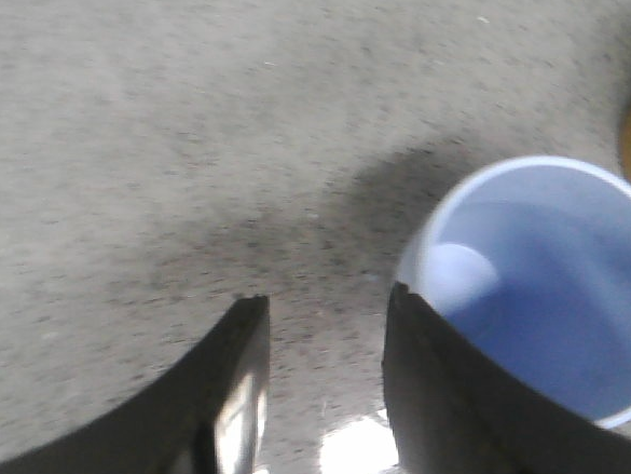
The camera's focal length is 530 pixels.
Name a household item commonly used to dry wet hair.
A hair dryer

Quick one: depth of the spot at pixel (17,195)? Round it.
Roughly 25 centimetres from the viewpoint.

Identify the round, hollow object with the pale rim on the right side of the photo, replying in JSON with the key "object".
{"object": "cup"}

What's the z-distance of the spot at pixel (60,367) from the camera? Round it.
Maybe 24 centimetres.

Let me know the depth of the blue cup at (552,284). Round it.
That's 21 centimetres.

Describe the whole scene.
A blue cup with a pale rim is on the right, over a mottled grey surface. Two dark gripper fingers reach in from the bottom edge, with one in front of part of the cup. A bit of something orange-brown shows at the top right edge.

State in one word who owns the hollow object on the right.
Unknown

